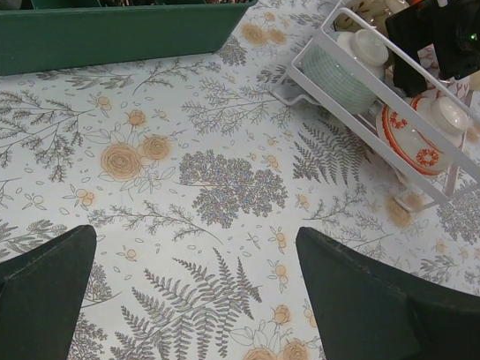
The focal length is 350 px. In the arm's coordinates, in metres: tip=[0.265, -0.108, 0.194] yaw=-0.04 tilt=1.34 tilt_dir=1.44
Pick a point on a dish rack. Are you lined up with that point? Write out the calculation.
Dish rack: at (439, 193)
Going straight down, the gripper lands at: (121, 295)
Error right in the picture ~ 0.350 m
Error up in the picture ~ 0.128 m
Picture right, in the arm's axes = (cos(yaw), sin(yaw)) = (cos(-0.04), sin(-0.04)) = (0.999, -0.040)
Picture up, in the arm's axes = (-sin(yaw), cos(yaw)) = (0.040, 0.999)
Move = error right * picture right + error up * picture up = 0.350 * (0.999, -0.040) + 0.128 * (0.040, 0.999) = (0.355, 0.114) m
Goal = tip + move = (0.265, -0.108) + (0.355, 0.114) = (0.620, 0.006) m
Distance to move = sqrt(0.355**2 + 0.114**2) = 0.373 m
Lined up (within 0.02 m)? 0.373 >= 0.02, so no
